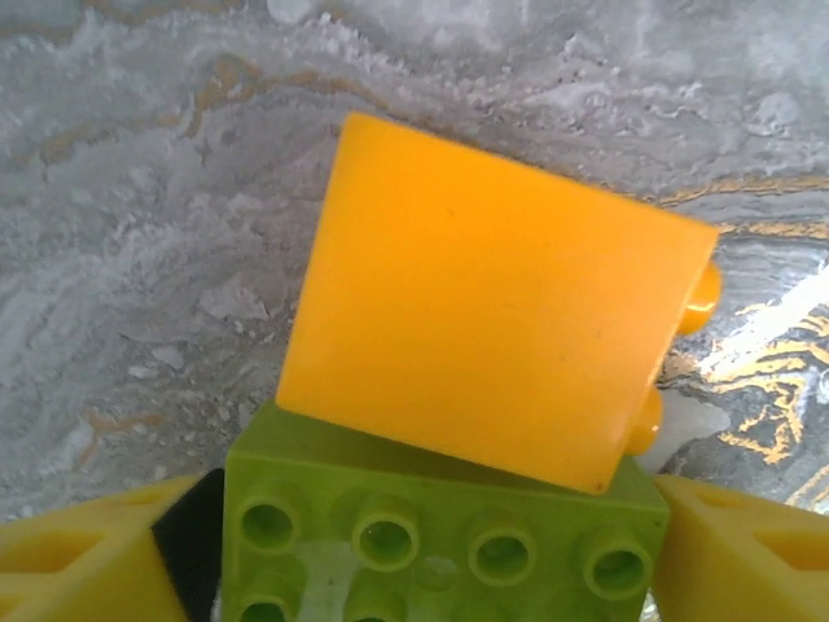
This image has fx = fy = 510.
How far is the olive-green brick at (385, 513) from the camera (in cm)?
6.8
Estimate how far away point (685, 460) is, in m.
0.090
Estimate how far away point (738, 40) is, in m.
0.073
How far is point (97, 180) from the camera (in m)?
0.080
